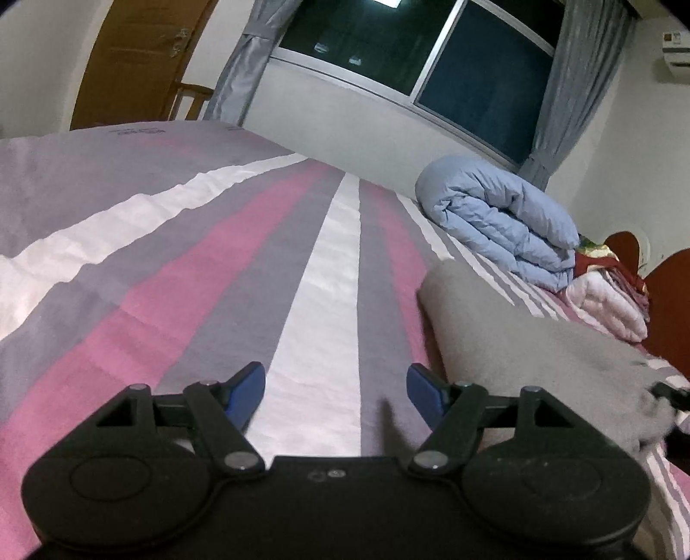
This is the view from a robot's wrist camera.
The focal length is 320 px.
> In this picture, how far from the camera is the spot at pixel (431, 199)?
Approximately 0.877m
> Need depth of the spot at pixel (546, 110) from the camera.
Approximately 1.347m
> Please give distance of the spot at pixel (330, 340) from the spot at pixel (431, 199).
Approximately 0.784m
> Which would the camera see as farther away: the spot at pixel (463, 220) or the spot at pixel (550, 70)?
The spot at pixel (550, 70)
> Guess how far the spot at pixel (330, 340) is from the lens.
Approximately 0.215m
